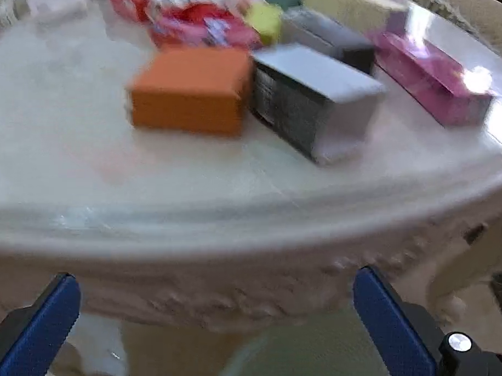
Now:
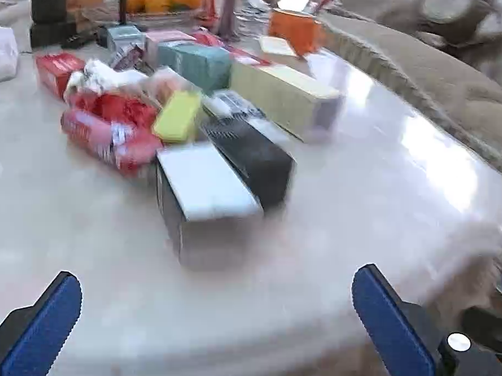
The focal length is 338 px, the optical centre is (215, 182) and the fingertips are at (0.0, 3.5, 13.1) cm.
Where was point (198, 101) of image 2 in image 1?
[279, 10]
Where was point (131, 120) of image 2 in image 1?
[221, 23]
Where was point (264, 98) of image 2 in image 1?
[338, 12]
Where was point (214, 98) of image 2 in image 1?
[290, 13]
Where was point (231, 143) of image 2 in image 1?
[323, 33]
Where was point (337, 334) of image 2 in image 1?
[434, 198]
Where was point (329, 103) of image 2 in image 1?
[398, 14]
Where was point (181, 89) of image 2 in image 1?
[261, 3]
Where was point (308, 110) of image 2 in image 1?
[380, 20]
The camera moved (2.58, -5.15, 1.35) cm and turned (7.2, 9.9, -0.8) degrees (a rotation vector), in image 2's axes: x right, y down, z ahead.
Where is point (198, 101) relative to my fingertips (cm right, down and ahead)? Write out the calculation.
Same point in image 1: (279, 10)
Lens distortion: too large to triangulate
Estimated depth ≈ 30.4 cm
Right of the camera ≈ -1.6 cm
Down from the camera ≈ -7.5 cm
Offset = (right, down, depth) − fingertips = (-1.6, -7.5, 30.4) − (0.0, 3.5, 13.1) = (-1.6, -11.0, 17.3) cm
Between the fingers? no
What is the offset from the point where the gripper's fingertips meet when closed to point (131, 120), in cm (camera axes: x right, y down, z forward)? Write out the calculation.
Same point in image 1: (221, 23)
Lens distortion: too large to triangulate
Estimated depth ≈ 27.1 cm
Right of the camera ≈ -6.9 cm
Down from the camera ≈ -5.1 cm
Offset = (right, down, depth) − fingertips = (-6.9, -5.1, 27.1) − (0.0, 3.5, 13.1) = (-6.9, -8.6, 14.0) cm
Between the fingers? no
